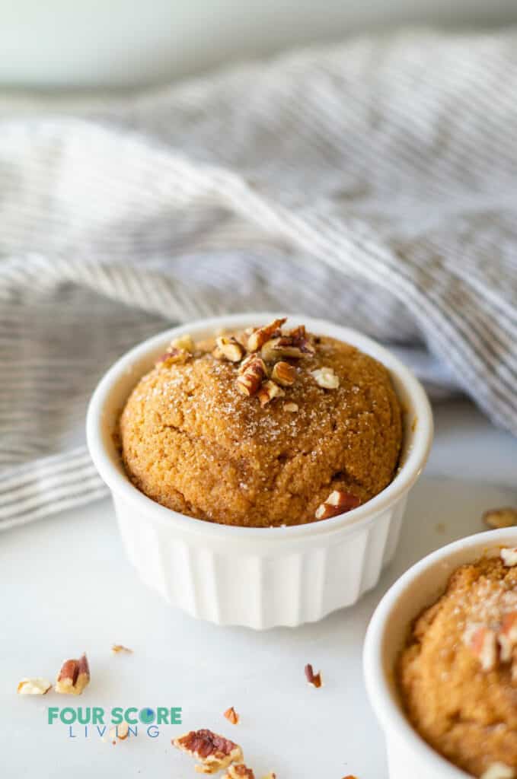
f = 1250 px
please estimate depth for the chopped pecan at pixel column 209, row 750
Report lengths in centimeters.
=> About 30 cm from the camera.
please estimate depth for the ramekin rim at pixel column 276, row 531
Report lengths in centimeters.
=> About 30 cm from the camera.
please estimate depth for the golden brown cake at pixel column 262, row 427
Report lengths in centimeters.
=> About 32 cm from the camera.
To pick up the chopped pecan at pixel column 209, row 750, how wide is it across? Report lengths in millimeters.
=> 10 mm or so.
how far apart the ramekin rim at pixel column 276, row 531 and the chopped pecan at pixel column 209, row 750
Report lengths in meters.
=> Approximately 0.06 m.
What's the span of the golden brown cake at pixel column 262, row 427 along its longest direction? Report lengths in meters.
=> I make the golden brown cake at pixel column 262, row 427 about 0.07 m.
